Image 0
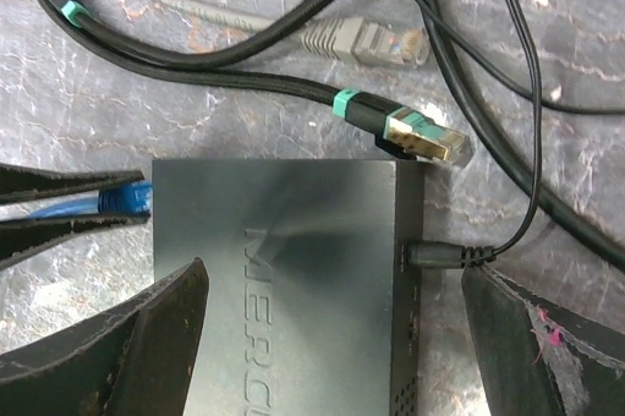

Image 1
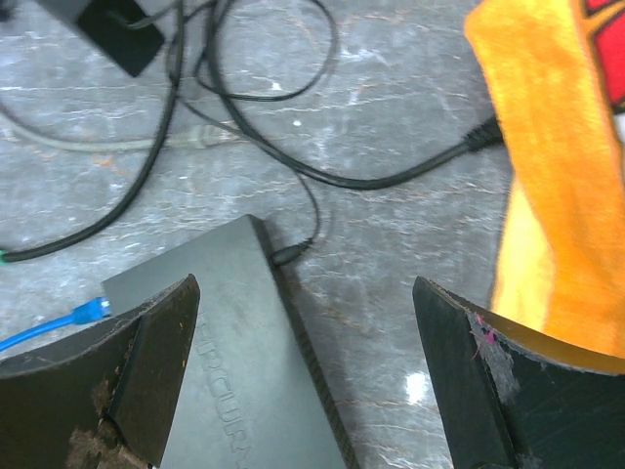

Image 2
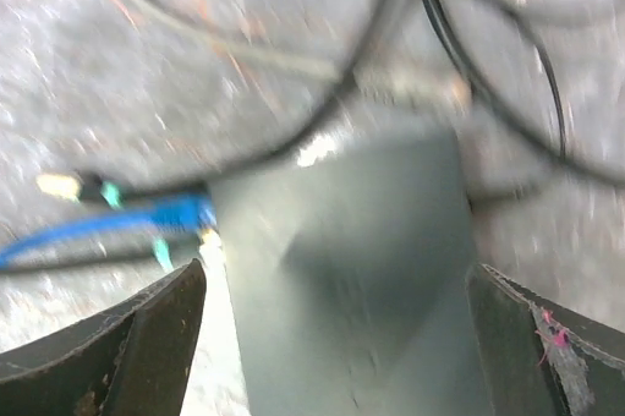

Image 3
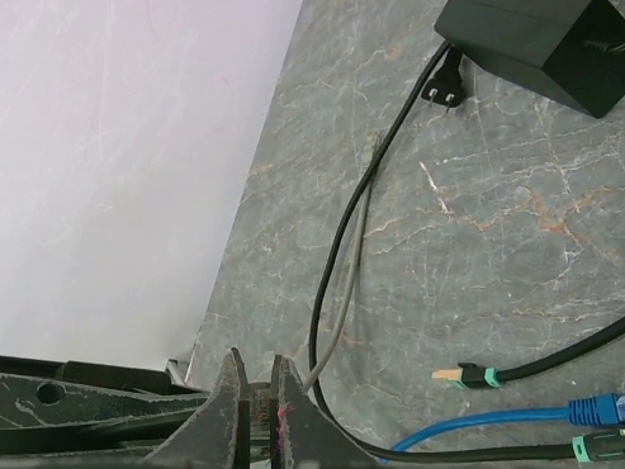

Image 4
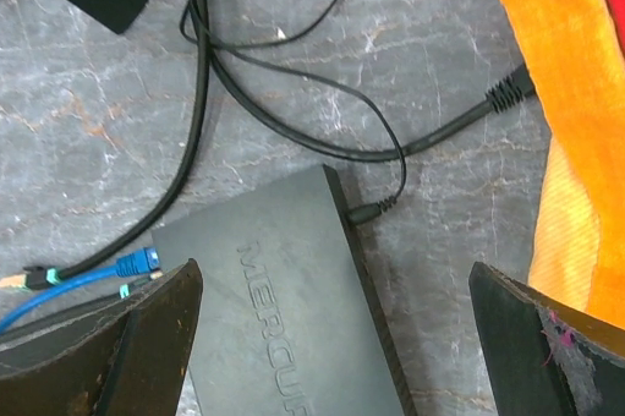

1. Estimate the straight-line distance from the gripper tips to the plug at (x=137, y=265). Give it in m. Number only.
0.156
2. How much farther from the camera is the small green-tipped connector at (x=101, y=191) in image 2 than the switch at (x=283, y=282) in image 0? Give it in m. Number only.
0.071
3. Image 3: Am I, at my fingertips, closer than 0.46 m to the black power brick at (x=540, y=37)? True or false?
true
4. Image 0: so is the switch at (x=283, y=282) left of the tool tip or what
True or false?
true
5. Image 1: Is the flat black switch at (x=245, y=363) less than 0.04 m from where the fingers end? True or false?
false
